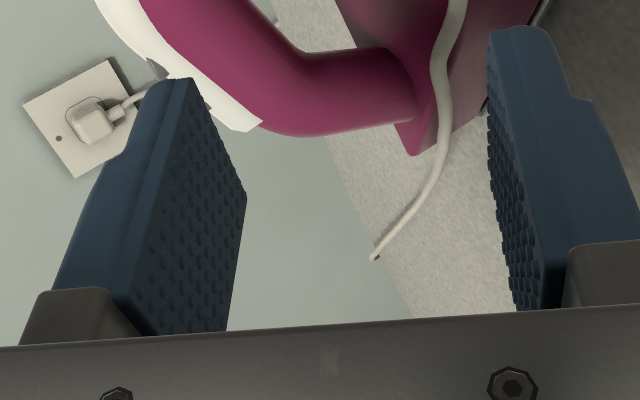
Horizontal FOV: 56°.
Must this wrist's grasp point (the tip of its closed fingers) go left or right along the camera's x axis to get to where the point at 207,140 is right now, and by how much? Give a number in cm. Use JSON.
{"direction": "left", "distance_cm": 3.0}

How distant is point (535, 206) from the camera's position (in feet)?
0.272

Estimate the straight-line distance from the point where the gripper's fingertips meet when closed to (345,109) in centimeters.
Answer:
10.8

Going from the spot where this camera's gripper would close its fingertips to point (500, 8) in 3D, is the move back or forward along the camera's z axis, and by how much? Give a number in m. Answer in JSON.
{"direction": "forward", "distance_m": 0.079}

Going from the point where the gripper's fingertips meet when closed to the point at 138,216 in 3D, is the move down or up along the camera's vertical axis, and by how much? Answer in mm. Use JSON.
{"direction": "down", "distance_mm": 19}

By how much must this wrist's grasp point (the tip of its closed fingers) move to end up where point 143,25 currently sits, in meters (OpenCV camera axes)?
(-0.060, -0.037, 0.054)

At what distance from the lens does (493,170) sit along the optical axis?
0.402 ft

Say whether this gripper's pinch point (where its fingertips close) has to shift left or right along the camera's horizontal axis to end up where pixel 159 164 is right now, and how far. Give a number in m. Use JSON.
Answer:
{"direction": "left", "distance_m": 0.034}

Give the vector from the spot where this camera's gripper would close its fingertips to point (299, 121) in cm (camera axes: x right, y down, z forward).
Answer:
(-1.4, -1.4, 9.9)

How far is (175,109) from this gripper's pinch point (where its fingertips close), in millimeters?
37

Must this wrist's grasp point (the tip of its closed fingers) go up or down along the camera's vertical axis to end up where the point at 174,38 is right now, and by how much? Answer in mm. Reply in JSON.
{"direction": "up", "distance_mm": 34}

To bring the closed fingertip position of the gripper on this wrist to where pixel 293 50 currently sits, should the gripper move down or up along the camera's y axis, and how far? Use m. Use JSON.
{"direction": "up", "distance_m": 0.038}

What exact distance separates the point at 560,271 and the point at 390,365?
2.8 cm

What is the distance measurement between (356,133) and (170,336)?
0.426m

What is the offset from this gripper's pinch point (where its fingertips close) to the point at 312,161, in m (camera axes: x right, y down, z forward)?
(-0.015, -0.030, 0.591)

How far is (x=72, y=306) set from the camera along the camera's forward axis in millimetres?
86

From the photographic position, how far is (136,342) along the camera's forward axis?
7.4cm

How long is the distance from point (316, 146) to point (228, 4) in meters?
0.525

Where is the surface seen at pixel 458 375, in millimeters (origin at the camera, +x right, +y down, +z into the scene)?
(14, 18, 62)

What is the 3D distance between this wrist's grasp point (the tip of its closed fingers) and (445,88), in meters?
0.106
